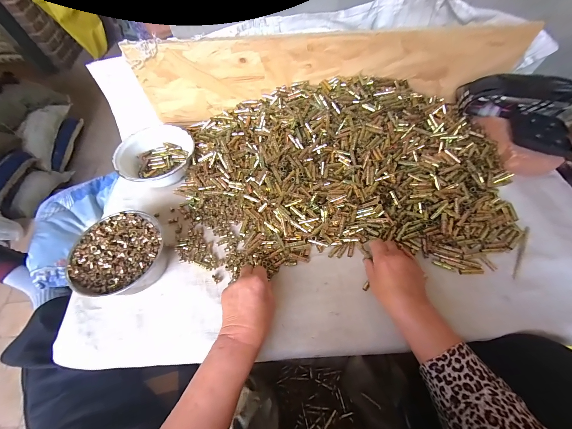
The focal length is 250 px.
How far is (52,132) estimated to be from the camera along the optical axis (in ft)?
4.505

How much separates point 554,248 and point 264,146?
23.40 inches

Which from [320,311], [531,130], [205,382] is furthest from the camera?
[531,130]

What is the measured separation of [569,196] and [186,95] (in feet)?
2.981

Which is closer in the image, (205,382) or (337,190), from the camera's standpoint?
(205,382)

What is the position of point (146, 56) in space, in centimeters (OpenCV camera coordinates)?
(-30.0, -34.1, 52.9)

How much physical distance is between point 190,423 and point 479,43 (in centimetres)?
85.9

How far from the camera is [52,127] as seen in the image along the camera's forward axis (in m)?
1.365

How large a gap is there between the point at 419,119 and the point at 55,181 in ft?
5.858

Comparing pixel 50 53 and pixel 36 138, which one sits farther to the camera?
pixel 50 53

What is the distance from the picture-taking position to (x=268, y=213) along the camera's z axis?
0.530 m

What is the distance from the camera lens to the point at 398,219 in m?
0.479

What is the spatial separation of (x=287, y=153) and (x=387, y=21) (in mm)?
337

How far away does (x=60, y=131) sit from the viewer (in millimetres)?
1426

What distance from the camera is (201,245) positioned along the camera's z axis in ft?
1.629

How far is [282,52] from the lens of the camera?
0.539 m

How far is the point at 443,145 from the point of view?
0.523 metres

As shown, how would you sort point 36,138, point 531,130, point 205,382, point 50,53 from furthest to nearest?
point 50,53
point 36,138
point 531,130
point 205,382

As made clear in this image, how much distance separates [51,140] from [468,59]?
1.904 meters

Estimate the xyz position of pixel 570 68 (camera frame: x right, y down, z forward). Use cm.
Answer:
(66.6, -34.2, 57.3)

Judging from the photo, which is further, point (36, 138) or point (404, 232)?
point (36, 138)

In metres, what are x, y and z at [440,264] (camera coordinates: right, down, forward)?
(0.282, 0.091, 0.446)

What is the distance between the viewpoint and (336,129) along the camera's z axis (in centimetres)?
60.4
